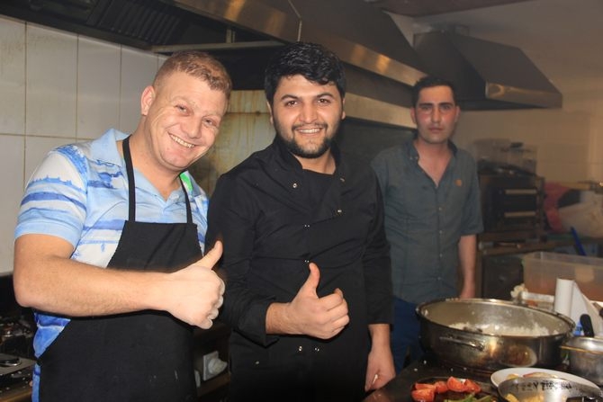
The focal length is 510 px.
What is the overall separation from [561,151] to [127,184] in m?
5.21

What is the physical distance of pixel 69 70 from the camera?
82.4 inches

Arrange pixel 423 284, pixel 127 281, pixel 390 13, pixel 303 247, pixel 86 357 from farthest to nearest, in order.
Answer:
pixel 390 13, pixel 423 284, pixel 303 247, pixel 86 357, pixel 127 281

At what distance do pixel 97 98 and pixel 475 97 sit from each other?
2555 millimetres

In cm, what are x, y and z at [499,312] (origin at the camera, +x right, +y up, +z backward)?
(64, -36, -166)

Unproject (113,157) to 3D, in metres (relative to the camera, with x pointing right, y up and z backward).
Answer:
(-0.44, 0.10, -1.20)

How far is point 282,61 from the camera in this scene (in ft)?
5.18

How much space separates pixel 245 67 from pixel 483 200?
2.05 metres

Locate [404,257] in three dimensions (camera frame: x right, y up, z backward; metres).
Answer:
(0.50, -0.27, -2.45)

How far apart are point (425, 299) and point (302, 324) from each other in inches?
50.3

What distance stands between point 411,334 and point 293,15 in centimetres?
152

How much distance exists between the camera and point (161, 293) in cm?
94

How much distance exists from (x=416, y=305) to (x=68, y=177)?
1.79 metres

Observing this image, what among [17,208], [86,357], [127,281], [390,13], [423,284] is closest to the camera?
[127,281]

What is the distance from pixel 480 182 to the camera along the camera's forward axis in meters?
3.59

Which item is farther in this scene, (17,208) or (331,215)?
(17,208)

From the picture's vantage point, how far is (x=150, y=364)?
1.19 m

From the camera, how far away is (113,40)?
220cm

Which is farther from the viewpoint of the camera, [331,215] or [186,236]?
[331,215]

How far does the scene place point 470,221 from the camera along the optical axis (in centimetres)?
258

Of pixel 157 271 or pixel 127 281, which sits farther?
pixel 157 271

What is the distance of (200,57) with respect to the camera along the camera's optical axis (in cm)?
127

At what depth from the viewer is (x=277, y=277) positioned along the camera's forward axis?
1.52m
